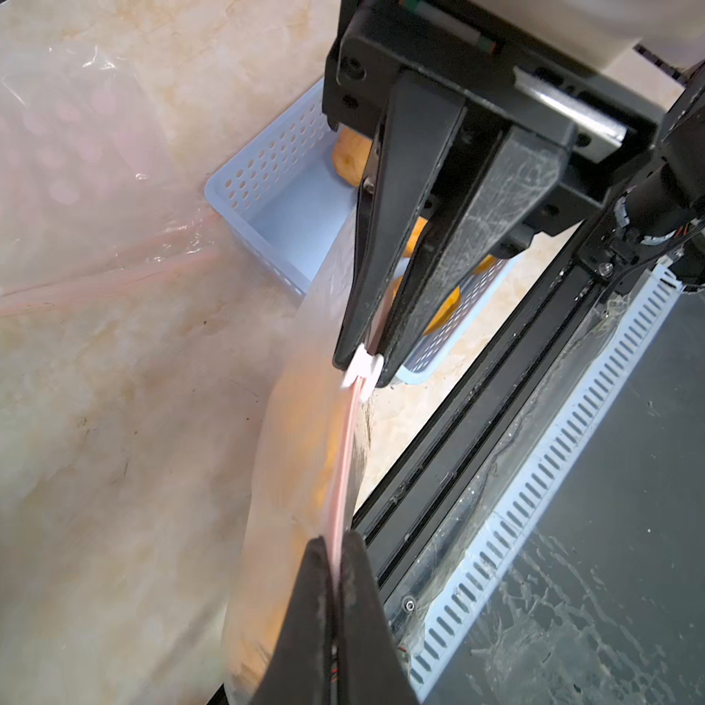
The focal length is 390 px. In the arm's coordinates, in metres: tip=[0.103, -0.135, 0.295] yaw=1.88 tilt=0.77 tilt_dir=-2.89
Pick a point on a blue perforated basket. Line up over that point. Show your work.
Blue perforated basket: pixel (278, 192)
Spot straight below the gripper: (312, 493)
Gap right in the picture ≈ -0.040 m
Gap up in the picture ≈ 0.301 m
Picture right, in the arm's axes = (cos(yaw), sin(yaw)) = (cos(1.88), sin(1.88)) = (-0.304, 0.953)
Picture up, in the arm's axes = (-sin(yaw), cos(yaw)) = (-0.953, -0.304)
Move = gap right * picture right + gap up * picture up = -0.040 * (-0.304, 0.953) + 0.301 * (-0.953, -0.304) = (-0.275, -0.130) m
New position = tip + move = (0.103, -0.135) + (-0.275, -0.130) = (-0.172, -0.265) m
Length of the move = sqrt((-0.275)^2 + (-0.130)^2) = 0.304 m
Already lined up (within 0.02 m)? 0.304 >= 0.02, so no
